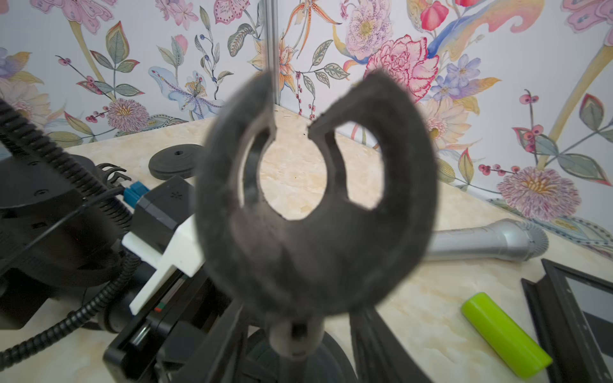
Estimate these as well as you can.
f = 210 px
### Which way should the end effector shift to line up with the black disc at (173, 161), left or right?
left

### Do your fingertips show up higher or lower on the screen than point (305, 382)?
higher

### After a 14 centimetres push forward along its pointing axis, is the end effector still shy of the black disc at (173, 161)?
yes

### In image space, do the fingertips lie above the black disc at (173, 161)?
no

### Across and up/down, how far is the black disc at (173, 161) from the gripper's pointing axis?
left by 24.6 centimetres; down by 6.1 centimetres

